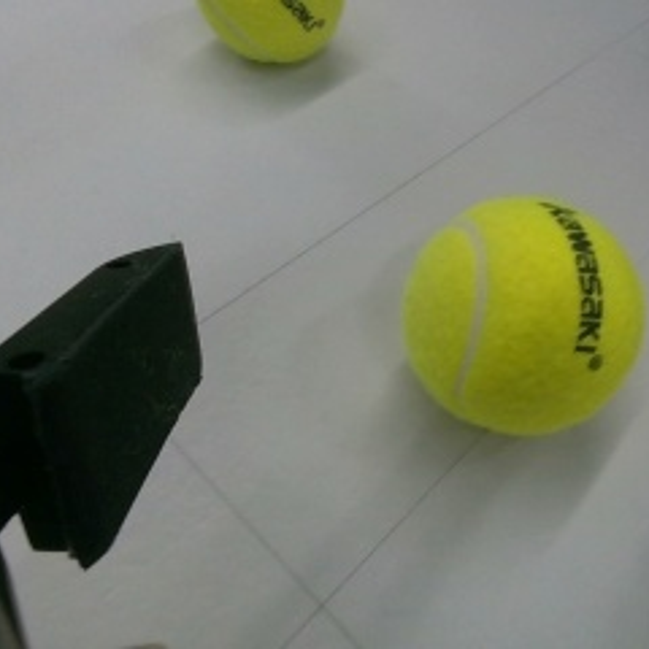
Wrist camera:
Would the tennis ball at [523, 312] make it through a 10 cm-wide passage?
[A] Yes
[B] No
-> A
